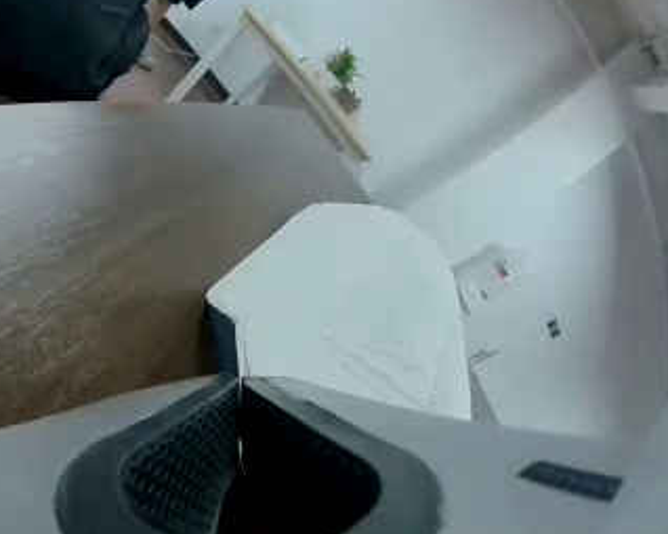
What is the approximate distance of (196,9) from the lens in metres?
1.896

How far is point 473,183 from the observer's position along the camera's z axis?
223.1 cm

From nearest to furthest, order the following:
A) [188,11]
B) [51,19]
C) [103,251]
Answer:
1. [103,251]
2. [51,19]
3. [188,11]

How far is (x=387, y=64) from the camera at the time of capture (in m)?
2.092

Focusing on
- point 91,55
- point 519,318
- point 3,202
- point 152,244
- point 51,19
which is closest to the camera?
point 3,202

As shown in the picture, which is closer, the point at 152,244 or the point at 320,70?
the point at 152,244

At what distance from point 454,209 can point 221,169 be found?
2348 mm

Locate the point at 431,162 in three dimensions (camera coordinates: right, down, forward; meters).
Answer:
(0.773, -0.771, 2.405)

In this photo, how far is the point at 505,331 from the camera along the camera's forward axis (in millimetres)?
2989

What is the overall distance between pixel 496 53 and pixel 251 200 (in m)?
2.615

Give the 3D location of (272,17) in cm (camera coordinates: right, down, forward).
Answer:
(-36.4, -189.6, 195.1)

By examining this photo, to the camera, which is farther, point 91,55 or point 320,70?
point 320,70

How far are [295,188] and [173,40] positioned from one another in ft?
9.139

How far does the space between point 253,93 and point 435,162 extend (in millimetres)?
1528

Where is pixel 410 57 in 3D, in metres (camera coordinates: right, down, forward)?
(0.634, -1.470, 2.058)

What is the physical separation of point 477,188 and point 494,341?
156.9cm

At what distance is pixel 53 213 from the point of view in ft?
0.296

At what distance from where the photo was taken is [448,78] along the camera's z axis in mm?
2109

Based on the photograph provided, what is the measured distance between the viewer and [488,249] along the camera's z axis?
2.630 meters

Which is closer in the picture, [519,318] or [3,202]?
[3,202]

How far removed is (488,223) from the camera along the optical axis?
235.9 cm

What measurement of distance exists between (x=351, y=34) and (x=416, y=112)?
74.8 centimetres

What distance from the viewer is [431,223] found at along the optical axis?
7.852ft
